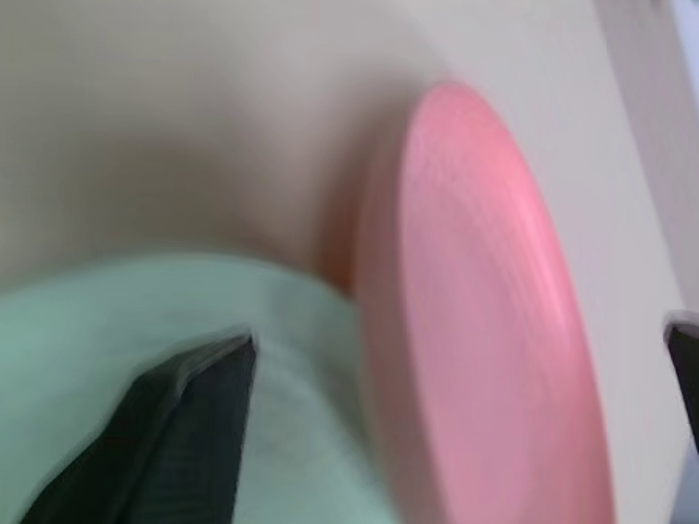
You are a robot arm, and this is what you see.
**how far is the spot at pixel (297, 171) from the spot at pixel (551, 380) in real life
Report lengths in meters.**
0.148m

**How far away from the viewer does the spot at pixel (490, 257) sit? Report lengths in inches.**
9.6in

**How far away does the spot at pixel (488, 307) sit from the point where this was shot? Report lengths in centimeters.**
24.1cm

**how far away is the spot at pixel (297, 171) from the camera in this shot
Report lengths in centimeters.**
19.1cm

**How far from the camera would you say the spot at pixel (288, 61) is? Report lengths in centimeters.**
19.8cm

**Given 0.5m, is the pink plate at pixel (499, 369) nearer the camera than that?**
yes

